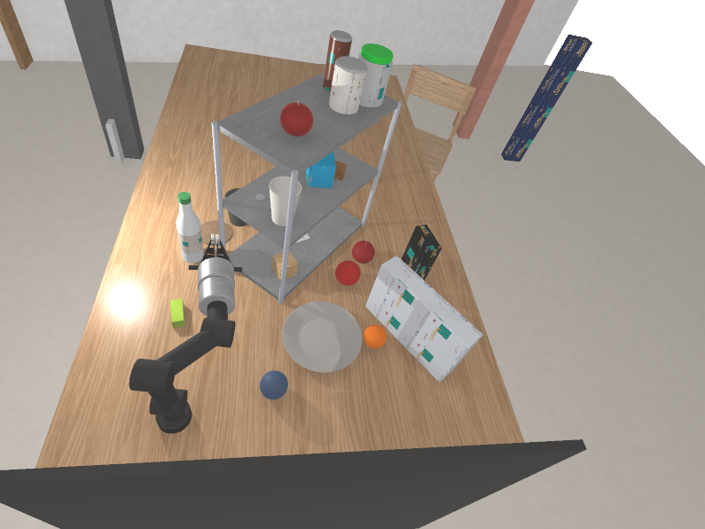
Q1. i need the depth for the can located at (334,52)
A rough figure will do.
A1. 96 centimeters

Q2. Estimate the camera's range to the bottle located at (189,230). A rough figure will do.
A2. 108 centimeters

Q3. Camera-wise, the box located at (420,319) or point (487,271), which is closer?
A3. the box located at (420,319)

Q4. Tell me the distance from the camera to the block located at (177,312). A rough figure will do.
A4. 104 centimeters

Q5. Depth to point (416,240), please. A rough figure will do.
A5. 125 centimeters

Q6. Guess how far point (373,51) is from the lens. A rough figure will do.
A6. 95 centimeters

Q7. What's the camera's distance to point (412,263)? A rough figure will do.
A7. 129 centimeters

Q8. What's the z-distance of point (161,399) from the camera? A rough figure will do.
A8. 76 centimeters

